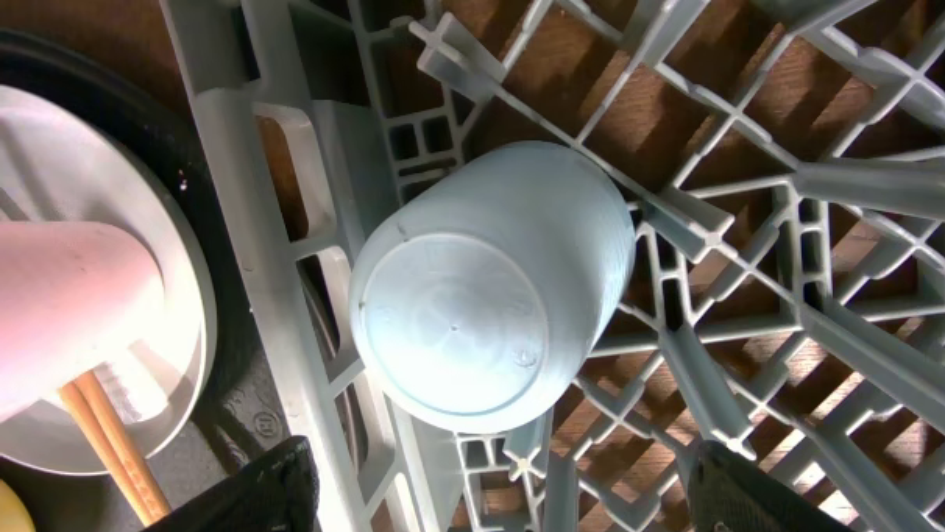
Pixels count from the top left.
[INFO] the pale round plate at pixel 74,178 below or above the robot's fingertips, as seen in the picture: Above
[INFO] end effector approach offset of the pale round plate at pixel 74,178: 15.7 cm
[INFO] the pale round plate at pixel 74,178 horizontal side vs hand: Left
